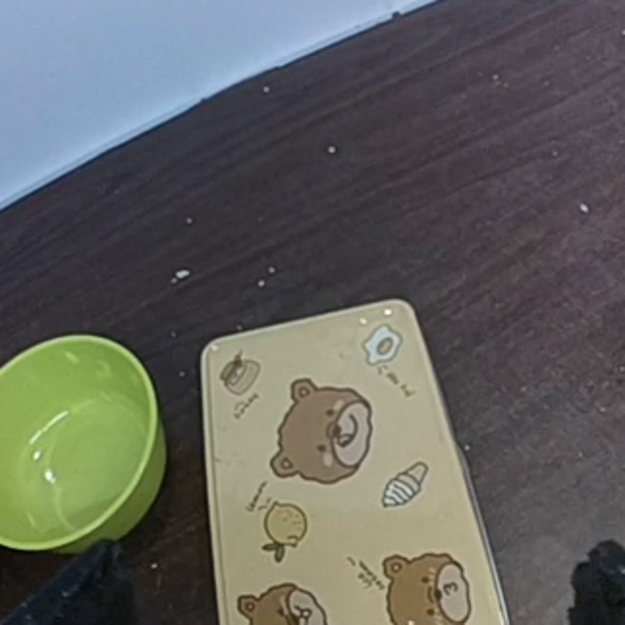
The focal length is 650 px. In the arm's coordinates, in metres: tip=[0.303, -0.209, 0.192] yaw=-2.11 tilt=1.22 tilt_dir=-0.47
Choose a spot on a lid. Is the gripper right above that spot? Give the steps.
Lid: at (352, 552)
Where the gripper would land: below the picture
Offset right in the picture: about -0.031 m
Offset up in the picture: about 0.061 m
Picture right, in the arm's axes = (cos(yaw), sin(yaw)) = (cos(-2.11), sin(-2.11)) = (-0.513, -0.858)
Picture up, in the arm's axes = (-sin(yaw), cos(yaw)) = (0.858, -0.513)
Move = offset right * picture right + offset up * picture up = -0.031 * (-0.513, -0.858) + 0.061 * (0.858, -0.513) = (0.068, -0.005) m
New position = tip + move = (0.303, -0.209) + (0.068, -0.005) = (0.371, -0.214) m
Distance to move = sqrt(0.068^2 + (-0.005)^2) = 0.068 m
Lined up (within 0.02 m)? 0.068 >= 0.02, so no
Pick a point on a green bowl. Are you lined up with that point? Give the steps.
Green bowl: at (58, 448)
Where the gripper would land: below the picture
Offset right in the picture: about -0.188 m
Offset up in the picture: about 0.114 m
Picture right, in the arm's axes = (cos(yaw), sin(yaw)) = (cos(-2.11), sin(-2.11)) = (-0.513, -0.858)
Picture up, in the arm's axes = (-sin(yaw), cos(yaw)) = (0.858, -0.513)
Move = offset right * picture right + offset up * picture up = -0.188 * (-0.513, -0.858) + 0.114 * (0.858, -0.513) = (0.194, 0.103) m
New position = tip + move = (0.303, -0.209) + (0.194, 0.103) = (0.497, -0.106) m
Distance to move = sqrt(0.194^2 + 0.103^2) = 0.220 m
Lined up (within 0.02 m)? 0.220 >= 0.02, so no
